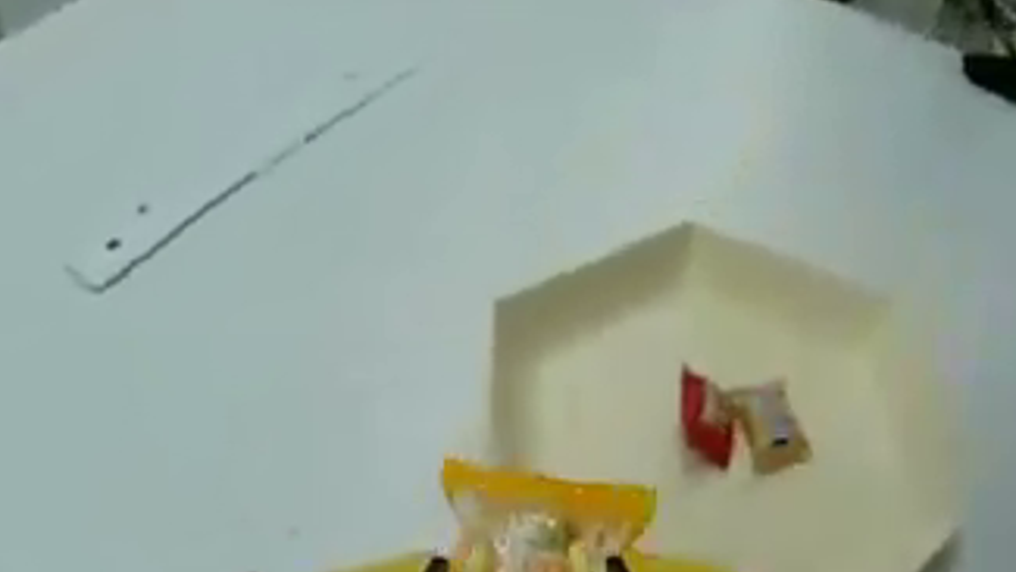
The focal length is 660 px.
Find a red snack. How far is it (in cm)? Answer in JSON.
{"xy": [701, 407], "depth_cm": 26.1}
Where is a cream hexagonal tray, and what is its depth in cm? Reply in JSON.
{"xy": [833, 532], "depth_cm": 23.7}
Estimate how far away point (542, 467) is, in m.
0.261
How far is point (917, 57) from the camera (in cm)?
58.9
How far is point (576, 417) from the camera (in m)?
0.279
